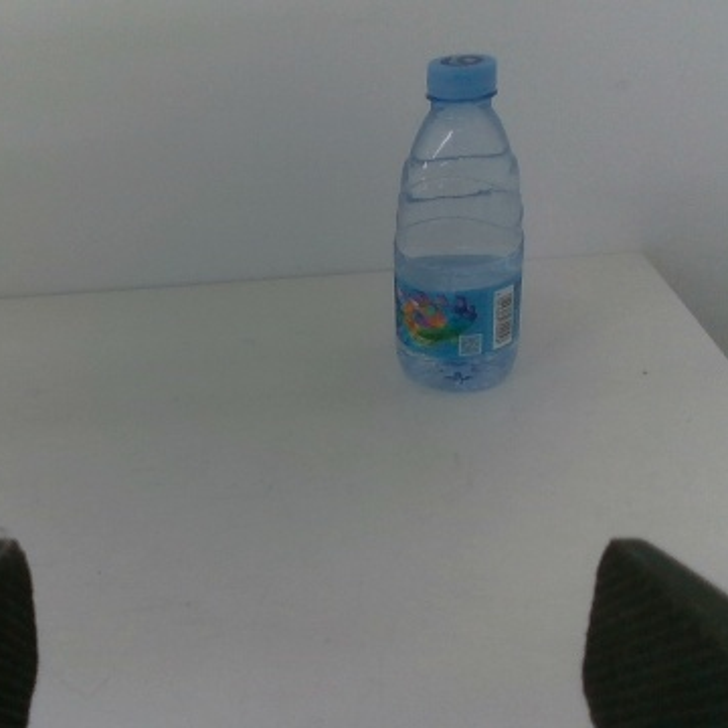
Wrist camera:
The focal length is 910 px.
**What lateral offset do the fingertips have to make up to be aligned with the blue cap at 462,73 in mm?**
Right 86mm

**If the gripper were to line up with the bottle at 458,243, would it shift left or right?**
Right

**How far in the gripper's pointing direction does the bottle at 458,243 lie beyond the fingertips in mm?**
346mm

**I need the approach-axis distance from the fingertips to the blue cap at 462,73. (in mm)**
349mm

